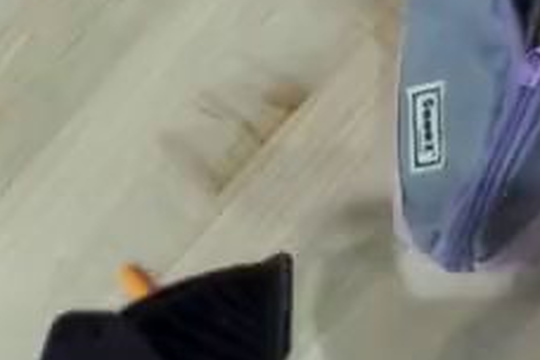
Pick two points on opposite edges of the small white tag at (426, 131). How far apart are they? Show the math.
True size ≈ 3.9 cm
Edges: (426, 84), (426, 171)
Size in pixels = 171 - 84 = 87 px
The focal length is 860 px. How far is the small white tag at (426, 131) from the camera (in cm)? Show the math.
Distance from the camera = focal length × true size / size in pixels = 860 × 3.9 / 87 = 38.6 cm
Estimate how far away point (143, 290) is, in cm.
45.6
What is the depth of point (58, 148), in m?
0.479
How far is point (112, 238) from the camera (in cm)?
47.0
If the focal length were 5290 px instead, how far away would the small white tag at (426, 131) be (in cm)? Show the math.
Distance from the camera = focal length × true size / size in pixels = 5290 × 3.9 / 87 = 237.1 cm
